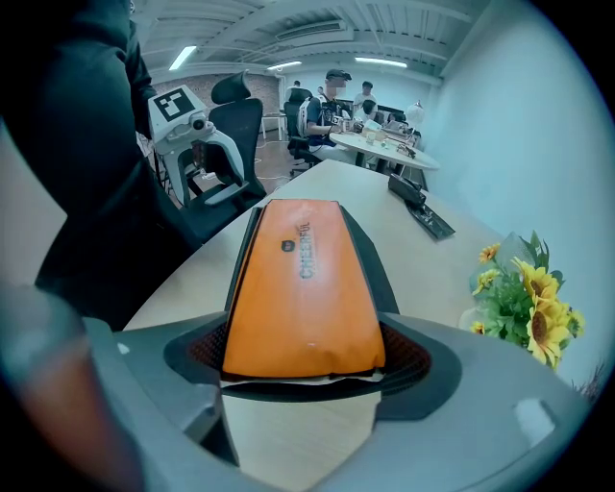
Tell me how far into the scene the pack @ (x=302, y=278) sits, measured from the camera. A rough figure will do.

10 cm

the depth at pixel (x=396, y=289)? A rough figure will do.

22 cm

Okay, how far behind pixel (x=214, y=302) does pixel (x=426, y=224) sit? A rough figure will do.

13 cm

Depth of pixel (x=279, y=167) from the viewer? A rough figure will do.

244 cm

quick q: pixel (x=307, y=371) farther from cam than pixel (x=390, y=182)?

no

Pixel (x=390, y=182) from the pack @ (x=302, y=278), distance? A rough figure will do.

50 cm

